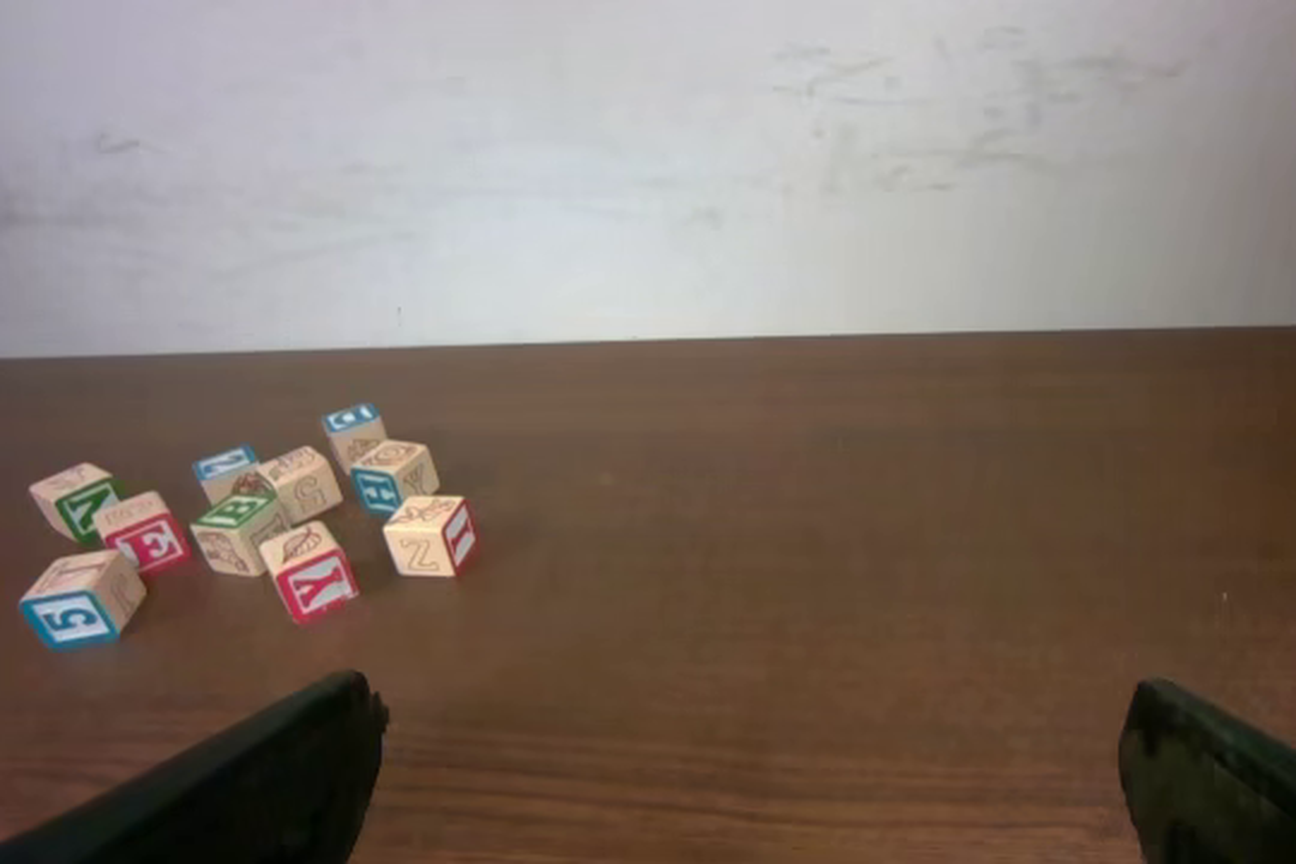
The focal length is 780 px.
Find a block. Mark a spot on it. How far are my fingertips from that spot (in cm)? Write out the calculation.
Where the fingertips would meet: pixel (745, 715), depth ≈ 9.5 cm
Block: pixel (85, 598), depth ≈ 35.3 cm
Ahead = object depth - fingertip depth = 35.3 - 9.5 = 25.8 cm
Right of the fingertips ≈ -30.3 cm
Down from the fingertips ≈ 4.3 cm
Total distance = √(ahead² + right² + down²) = √(25.8² + (-30.3)² + 4.3²) = 40.0 cm
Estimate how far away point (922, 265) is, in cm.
59.7
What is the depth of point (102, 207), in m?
0.62
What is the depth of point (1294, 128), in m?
0.53
